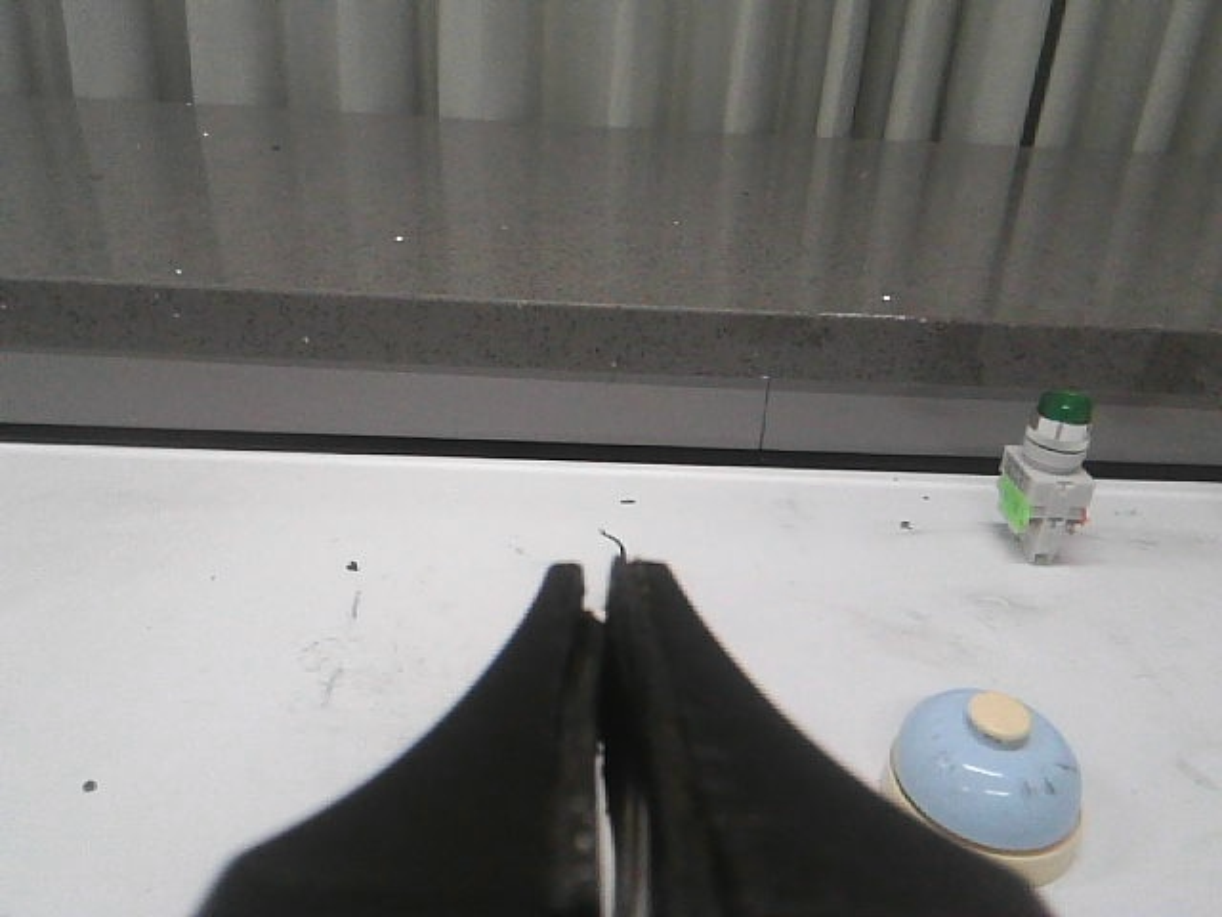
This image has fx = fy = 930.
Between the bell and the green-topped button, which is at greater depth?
green-topped button
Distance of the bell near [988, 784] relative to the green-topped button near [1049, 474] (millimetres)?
196
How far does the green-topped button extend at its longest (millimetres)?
83
